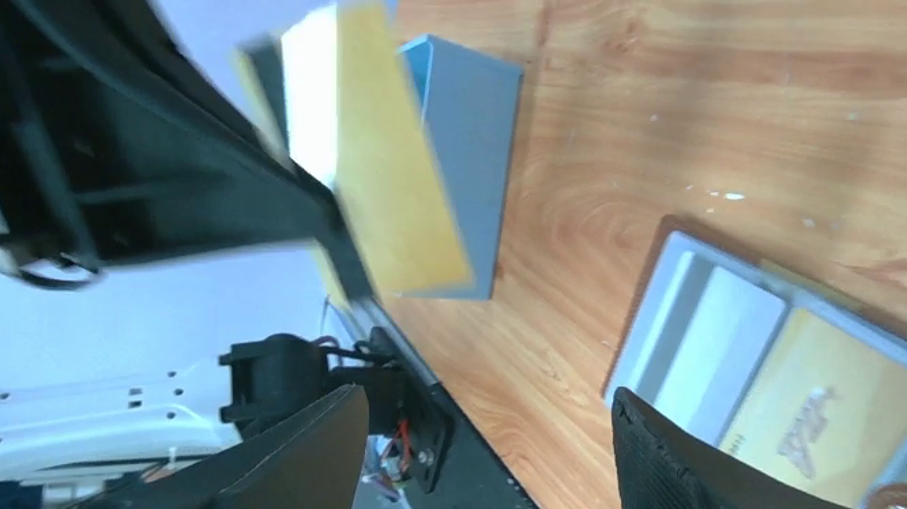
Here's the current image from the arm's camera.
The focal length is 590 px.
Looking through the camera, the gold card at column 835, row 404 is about 0.200 m away.
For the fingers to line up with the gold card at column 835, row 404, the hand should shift 0.119 m to the right.
